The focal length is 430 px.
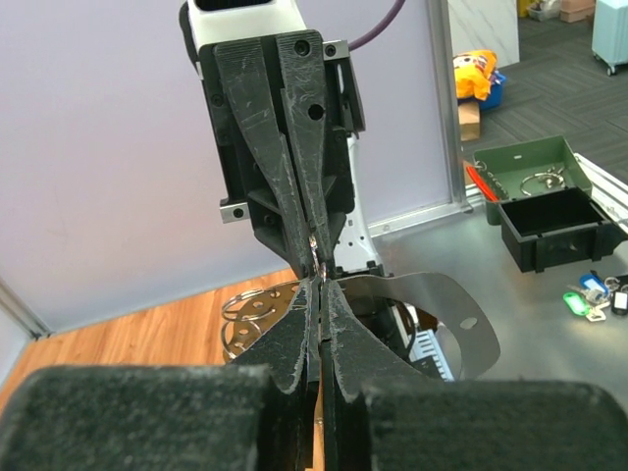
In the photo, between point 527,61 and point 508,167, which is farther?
point 527,61

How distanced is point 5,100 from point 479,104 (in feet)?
9.966

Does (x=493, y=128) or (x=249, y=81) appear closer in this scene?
(x=249, y=81)

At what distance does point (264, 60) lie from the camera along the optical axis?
208 millimetres

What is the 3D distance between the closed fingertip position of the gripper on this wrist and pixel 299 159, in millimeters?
70

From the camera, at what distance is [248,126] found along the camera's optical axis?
0.201m

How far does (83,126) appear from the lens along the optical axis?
77.2 centimetres

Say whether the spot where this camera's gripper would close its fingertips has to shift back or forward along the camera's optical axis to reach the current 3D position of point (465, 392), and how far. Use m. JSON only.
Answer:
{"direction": "back", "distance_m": 0.116}

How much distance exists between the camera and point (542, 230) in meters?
0.771

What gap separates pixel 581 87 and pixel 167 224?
3.285 m

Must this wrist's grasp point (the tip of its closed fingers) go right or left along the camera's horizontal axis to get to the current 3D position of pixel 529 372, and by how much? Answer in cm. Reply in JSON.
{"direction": "right", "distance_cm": 29.1}

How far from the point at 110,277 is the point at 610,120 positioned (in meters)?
2.943

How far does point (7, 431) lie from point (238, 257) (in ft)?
3.096

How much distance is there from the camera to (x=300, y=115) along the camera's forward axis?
0.201 meters

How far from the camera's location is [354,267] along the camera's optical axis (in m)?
0.589

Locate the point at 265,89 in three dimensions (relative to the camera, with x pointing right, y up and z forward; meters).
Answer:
(-0.023, 0.069, 0.202)

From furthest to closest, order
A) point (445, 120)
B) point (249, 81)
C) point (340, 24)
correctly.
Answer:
point (445, 120)
point (340, 24)
point (249, 81)

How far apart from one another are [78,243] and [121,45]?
42.5 cm

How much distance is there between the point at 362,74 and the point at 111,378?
2.614 feet

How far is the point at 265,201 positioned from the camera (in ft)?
0.716

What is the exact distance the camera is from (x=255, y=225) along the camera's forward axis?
0.238m

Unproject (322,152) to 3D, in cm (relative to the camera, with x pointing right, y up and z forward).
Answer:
(0.4, 3.9, 19.8)

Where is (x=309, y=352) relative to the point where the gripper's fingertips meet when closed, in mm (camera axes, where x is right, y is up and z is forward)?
(-3, -5, -63)

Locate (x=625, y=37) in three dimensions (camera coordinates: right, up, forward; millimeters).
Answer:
(2214, 1407, 2945)

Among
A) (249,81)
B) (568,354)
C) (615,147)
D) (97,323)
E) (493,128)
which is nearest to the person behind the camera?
(249,81)

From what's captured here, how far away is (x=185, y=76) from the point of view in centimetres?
74.3

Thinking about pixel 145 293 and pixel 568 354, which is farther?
pixel 145 293
